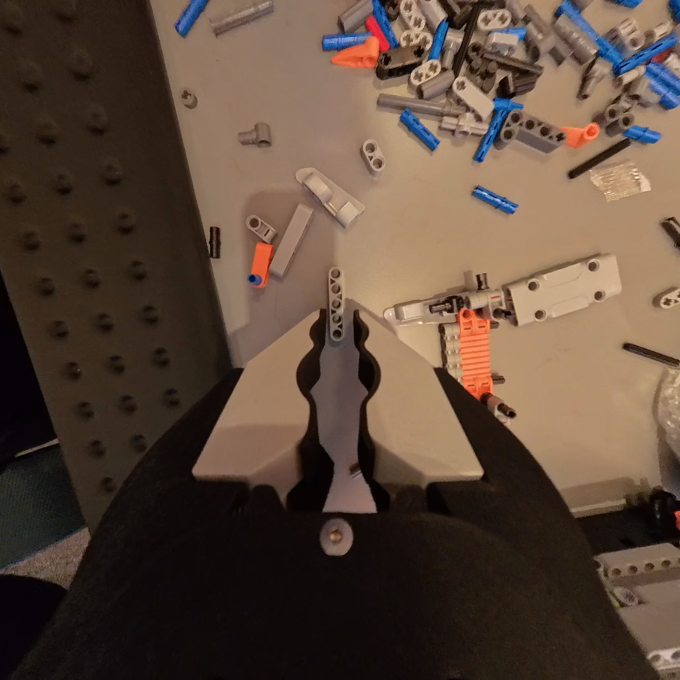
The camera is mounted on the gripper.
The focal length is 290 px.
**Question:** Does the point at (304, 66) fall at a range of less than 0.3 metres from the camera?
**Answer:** Yes

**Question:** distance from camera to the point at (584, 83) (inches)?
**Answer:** 5.6

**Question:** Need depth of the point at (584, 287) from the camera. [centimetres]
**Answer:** 15.2

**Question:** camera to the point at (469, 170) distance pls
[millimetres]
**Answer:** 151

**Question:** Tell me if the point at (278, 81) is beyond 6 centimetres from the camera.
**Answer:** Yes

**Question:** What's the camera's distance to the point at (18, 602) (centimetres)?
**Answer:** 17.6

